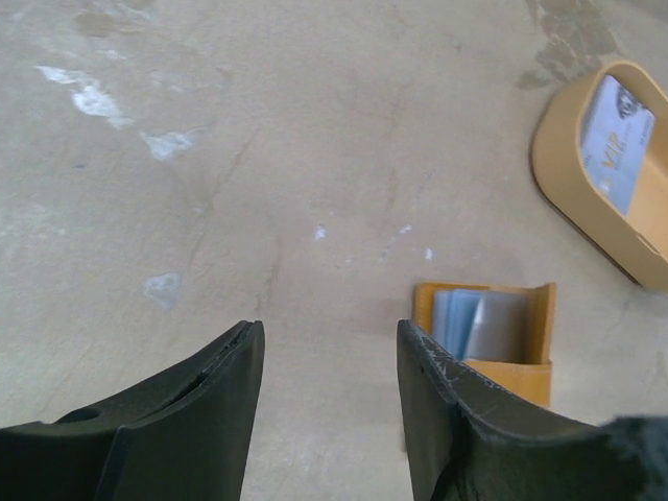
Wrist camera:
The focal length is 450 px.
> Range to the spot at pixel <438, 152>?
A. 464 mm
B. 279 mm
B
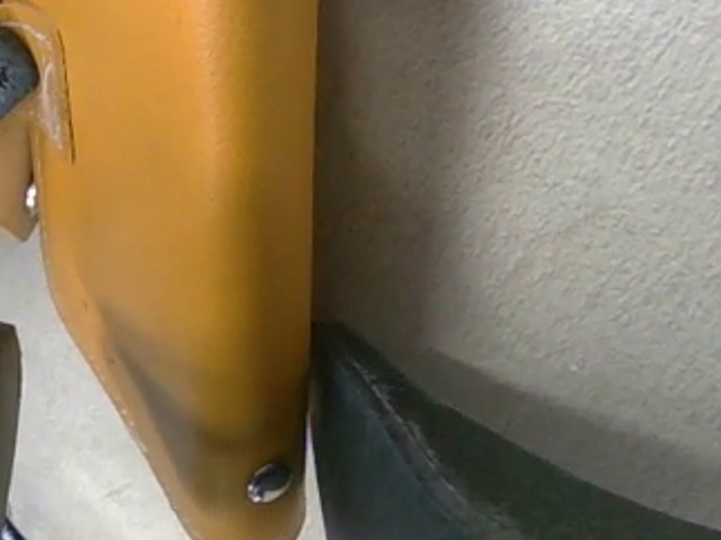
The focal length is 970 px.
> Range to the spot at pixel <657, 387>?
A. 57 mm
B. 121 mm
B
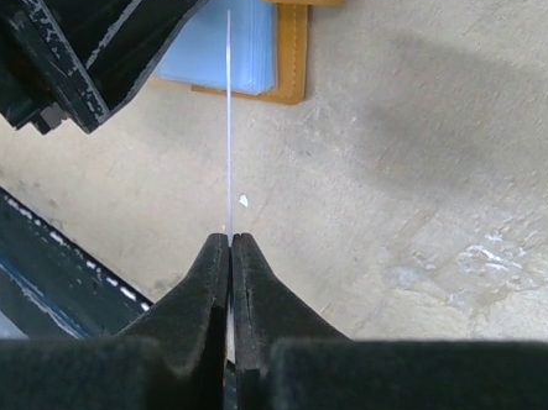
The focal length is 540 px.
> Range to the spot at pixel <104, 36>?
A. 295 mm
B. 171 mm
B
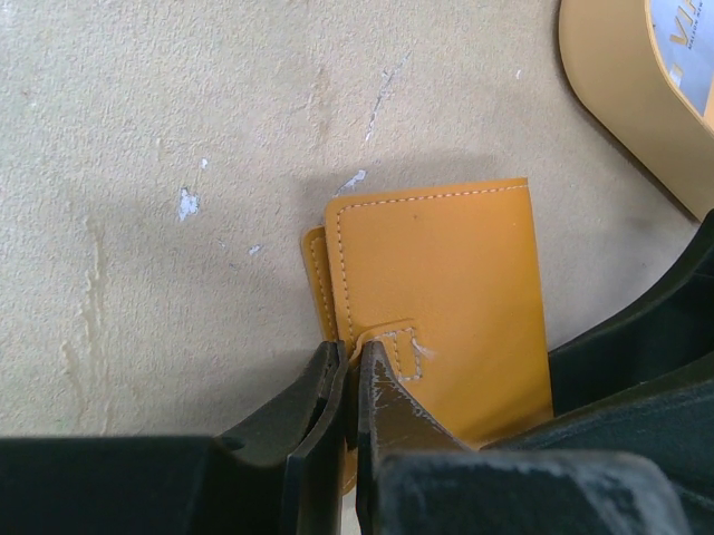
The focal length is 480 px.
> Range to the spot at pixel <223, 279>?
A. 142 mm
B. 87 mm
A
